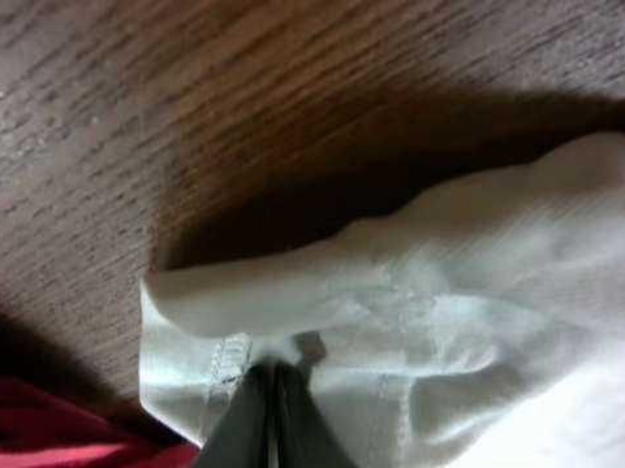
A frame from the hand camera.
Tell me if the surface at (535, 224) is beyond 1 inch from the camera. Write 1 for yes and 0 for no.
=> 1
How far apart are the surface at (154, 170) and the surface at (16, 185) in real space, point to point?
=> Roughly 21 millimetres
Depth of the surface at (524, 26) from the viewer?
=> Roughly 53 millimetres
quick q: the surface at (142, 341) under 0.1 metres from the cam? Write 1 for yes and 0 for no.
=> 1
